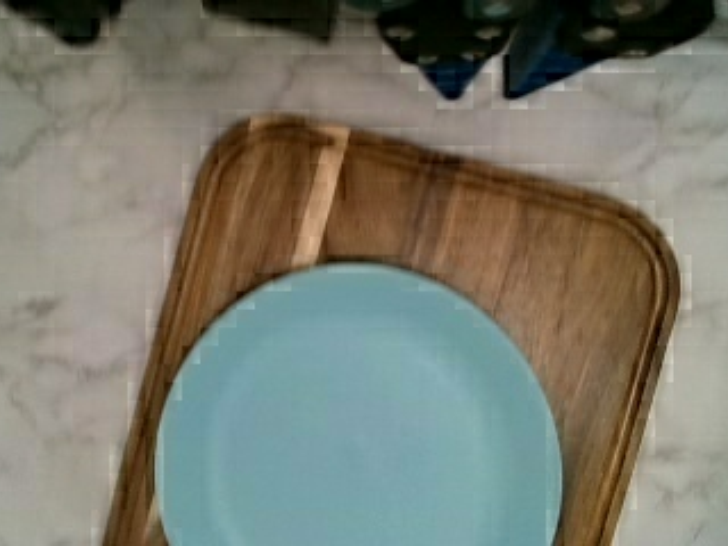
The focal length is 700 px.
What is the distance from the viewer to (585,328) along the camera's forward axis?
448 mm

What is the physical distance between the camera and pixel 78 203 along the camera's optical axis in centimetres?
47.9

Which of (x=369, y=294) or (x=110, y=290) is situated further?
(x=110, y=290)

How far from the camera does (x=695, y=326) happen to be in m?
0.46

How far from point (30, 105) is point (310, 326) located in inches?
9.78

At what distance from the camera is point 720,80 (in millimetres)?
450

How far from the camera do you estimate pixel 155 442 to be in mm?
466

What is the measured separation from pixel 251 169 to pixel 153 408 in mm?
172

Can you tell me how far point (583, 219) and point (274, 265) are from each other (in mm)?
199

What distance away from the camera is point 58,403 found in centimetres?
48.5

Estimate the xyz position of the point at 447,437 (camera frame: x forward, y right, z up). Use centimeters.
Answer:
(44.9, 5.3, -10.5)

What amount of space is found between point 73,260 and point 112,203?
4.8cm

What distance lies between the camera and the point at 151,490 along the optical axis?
0.47 meters

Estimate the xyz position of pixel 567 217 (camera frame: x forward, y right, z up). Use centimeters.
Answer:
(44.6, 12.8, 3.5)

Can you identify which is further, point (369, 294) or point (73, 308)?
point (73, 308)

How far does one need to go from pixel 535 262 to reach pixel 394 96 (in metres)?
0.14

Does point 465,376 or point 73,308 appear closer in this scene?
point 465,376

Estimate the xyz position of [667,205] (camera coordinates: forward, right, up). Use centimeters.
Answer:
(45.5, 19.4, 4.3)

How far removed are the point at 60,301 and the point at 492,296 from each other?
0.29 m

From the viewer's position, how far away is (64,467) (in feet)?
1.59

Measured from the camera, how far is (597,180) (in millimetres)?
457
